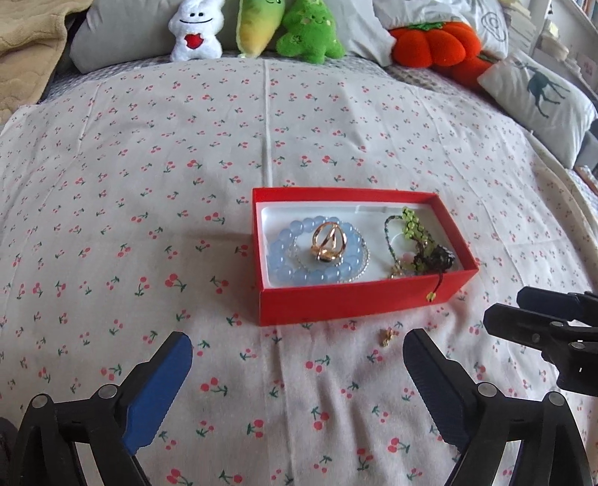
Prompt: Say the depth of the spot at pixel (415, 151). Give it in m. Round it. Answer in JSON.
Response: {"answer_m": 0.38}

Prompt: What's the range from the camera to the spot at pixel (510, 214), in m? Round it. Answer in JSON.
Response: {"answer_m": 0.33}

Prompt: how far away is the spot at pixel (428, 222) from the camera in this shot
Give it in m. Round it. Answer in JSON.
Response: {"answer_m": 0.25}

